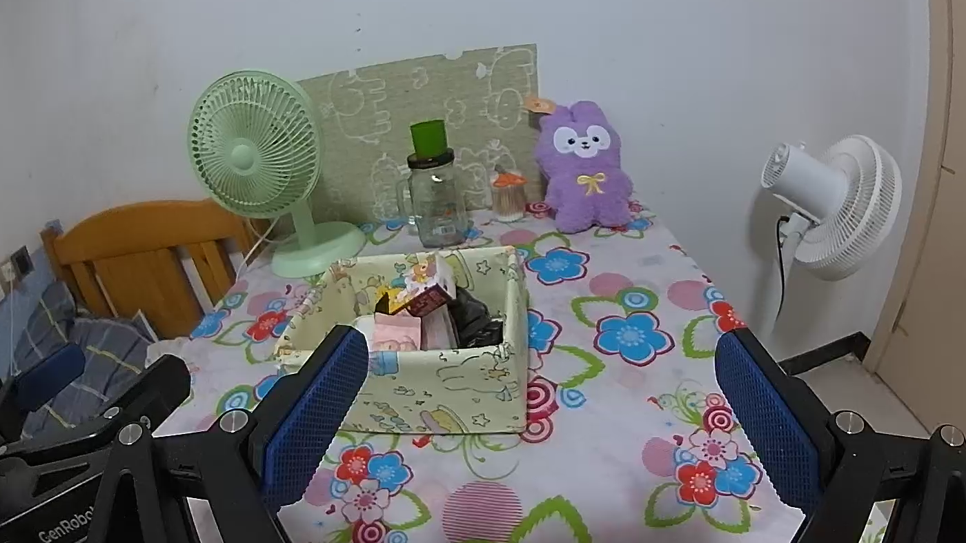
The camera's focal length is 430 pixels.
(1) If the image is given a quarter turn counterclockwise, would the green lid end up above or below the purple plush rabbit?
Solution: below
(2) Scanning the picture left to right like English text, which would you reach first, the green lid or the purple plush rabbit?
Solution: the green lid
